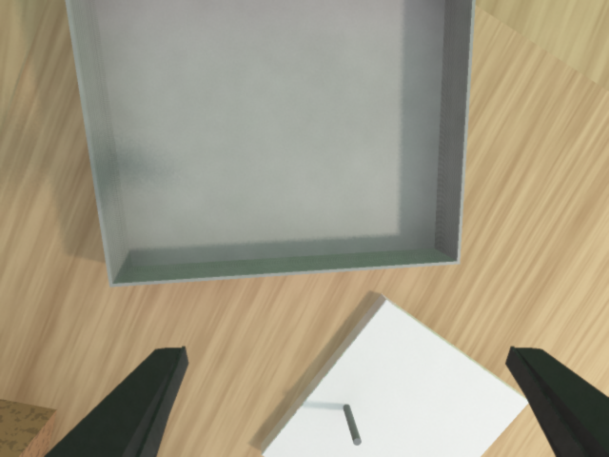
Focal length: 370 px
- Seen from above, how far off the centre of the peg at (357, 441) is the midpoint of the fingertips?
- about 98 mm
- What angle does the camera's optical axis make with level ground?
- about 77°
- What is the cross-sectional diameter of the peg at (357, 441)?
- about 5 mm
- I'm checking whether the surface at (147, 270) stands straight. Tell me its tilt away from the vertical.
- about 0°
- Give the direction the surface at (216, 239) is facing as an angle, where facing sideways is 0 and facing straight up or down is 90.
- about 90°
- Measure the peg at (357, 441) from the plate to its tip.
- about 27 mm
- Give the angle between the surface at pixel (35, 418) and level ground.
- about 90°
